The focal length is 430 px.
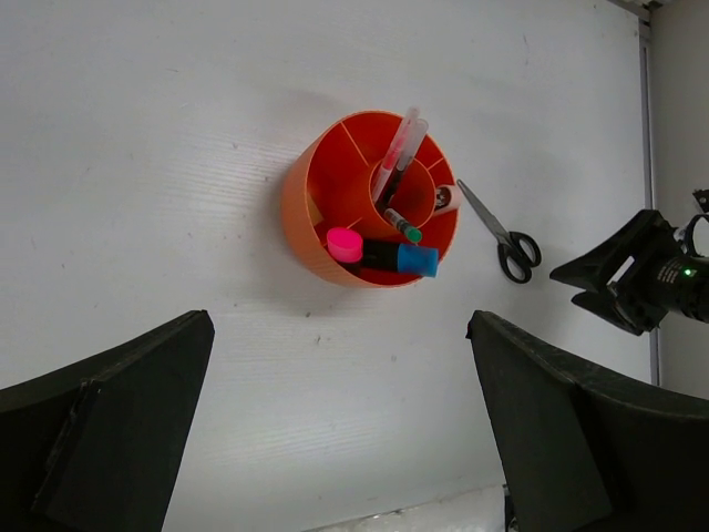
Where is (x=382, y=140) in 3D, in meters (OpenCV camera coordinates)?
(0.023, -0.121, 0.396)

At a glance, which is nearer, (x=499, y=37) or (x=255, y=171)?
(x=255, y=171)

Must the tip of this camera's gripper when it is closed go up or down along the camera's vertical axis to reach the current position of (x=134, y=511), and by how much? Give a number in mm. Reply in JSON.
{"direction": "down", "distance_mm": 39}

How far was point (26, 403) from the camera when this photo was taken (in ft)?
0.232

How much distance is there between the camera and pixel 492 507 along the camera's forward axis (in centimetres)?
51.1

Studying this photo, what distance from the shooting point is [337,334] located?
1.436ft

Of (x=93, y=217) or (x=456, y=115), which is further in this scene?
(x=456, y=115)

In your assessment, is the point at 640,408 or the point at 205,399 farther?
the point at 205,399

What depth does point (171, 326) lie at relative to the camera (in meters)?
0.125

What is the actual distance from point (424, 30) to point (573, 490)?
544mm

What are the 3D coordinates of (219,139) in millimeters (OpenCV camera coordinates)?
(-127, -123, 398)

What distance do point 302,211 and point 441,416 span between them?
11.44 inches

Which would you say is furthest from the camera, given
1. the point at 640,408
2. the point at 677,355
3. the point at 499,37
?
the point at 677,355

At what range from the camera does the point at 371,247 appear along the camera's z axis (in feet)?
1.213

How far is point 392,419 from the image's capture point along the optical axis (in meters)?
0.459

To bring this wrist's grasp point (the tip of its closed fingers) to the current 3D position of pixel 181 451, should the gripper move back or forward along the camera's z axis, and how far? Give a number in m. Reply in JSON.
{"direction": "back", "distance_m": 0.025}

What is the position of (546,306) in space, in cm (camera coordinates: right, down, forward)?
(25.0, 4.5, 57.2)

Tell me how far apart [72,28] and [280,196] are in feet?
0.705

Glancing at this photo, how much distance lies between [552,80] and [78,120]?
584 mm

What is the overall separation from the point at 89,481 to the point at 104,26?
0.408 meters

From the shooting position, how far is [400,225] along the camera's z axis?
1.032 feet

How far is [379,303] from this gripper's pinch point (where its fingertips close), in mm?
313

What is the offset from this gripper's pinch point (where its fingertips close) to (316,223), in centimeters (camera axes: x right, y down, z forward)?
(-3.2, -6.1, 24.9)

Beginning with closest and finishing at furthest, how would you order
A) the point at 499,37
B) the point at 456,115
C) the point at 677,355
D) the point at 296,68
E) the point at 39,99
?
the point at 39,99 → the point at 296,68 → the point at 456,115 → the point at 499,37 → the point at 677,355

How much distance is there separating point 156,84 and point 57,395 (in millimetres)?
374

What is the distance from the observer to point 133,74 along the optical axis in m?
0.369

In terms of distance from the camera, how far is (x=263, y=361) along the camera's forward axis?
0.403 metres
